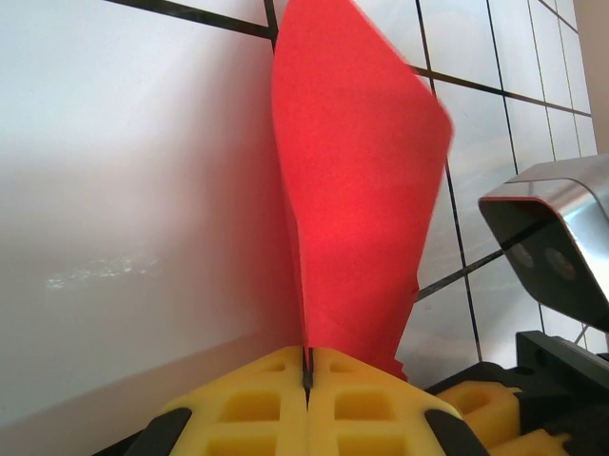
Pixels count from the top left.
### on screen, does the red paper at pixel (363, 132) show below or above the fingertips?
above

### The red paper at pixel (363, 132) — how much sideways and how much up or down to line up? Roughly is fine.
0.02 metres to the right, 0.04 metres up

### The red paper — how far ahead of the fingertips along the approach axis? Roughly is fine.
0.06 metres

